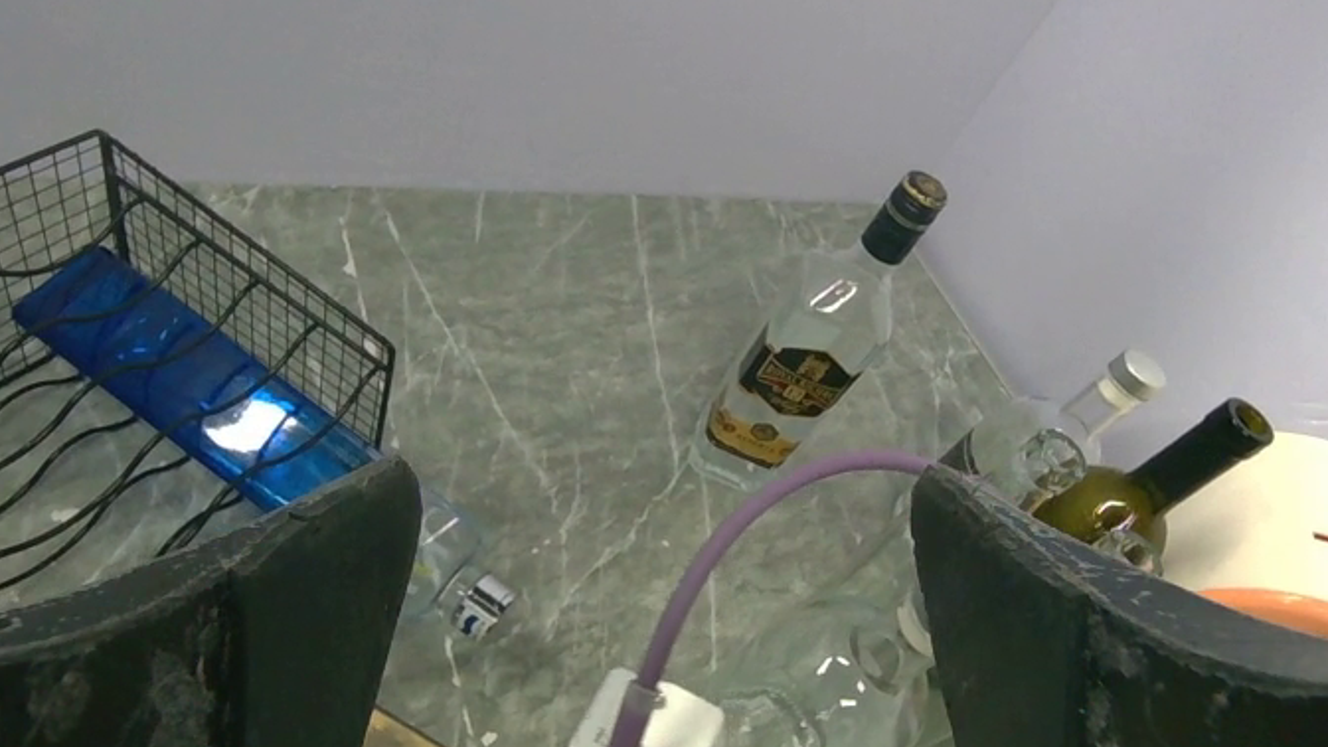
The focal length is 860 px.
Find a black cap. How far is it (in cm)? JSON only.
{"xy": [917, 200], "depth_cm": 47.3}
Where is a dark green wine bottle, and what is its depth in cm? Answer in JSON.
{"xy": [1109, 497], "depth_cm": 47.9}
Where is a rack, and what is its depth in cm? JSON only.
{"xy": [26, 489], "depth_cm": 45.9}
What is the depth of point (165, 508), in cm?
48.2
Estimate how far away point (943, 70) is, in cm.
86.5
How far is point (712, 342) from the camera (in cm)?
74.4
